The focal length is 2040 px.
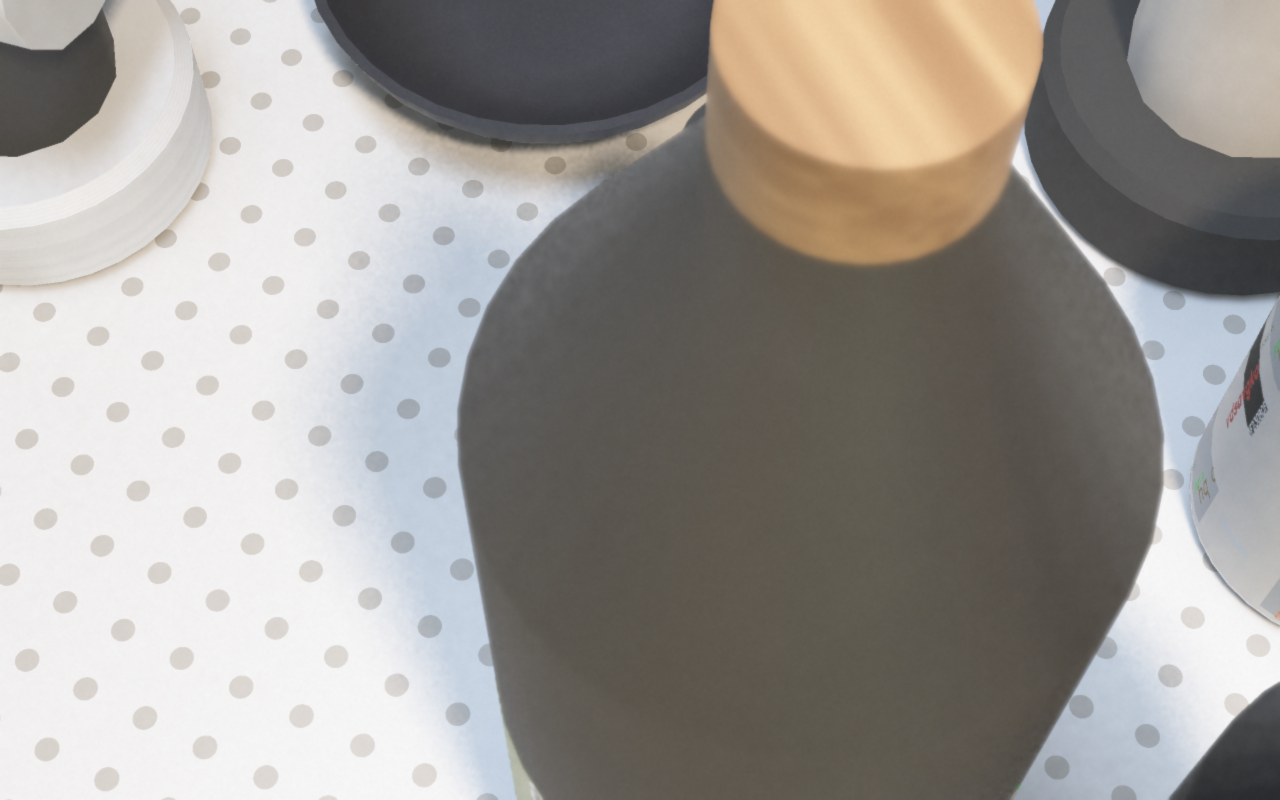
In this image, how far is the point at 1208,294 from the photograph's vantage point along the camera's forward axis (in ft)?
1.75

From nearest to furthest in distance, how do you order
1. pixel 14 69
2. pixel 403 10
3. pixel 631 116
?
pixel 14 69 < pixel 631 116 < pixel 403 10

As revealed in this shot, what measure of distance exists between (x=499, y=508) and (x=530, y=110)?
0.32 meters

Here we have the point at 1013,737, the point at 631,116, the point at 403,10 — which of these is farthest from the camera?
the point at 403,10

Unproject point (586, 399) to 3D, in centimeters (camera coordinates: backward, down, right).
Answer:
(-22.5, 0.0, -0.6)

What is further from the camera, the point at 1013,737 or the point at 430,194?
the point at 430,194

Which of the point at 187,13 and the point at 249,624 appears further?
the point at 187,13

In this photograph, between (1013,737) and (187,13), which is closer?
(1013,737)

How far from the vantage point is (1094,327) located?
231 millimetres

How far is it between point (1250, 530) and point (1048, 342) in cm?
27.1

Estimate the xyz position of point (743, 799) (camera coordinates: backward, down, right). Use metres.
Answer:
(-0.250, 0.049, 0.013)

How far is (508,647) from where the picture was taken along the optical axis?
0.864ft

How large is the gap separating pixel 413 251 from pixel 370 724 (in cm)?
13.0

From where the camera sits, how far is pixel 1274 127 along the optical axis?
49.9cm

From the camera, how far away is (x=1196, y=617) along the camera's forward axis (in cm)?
49.1

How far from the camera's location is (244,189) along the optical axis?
0.55m

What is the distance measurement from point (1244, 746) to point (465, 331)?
28.8cm

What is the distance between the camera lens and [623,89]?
555 millimetres

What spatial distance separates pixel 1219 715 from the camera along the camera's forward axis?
48.0 centimetres

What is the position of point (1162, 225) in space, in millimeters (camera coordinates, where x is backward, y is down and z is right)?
(-509, -44, 130)

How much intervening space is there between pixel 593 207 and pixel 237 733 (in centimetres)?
27.2

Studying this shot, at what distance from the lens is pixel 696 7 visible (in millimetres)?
567
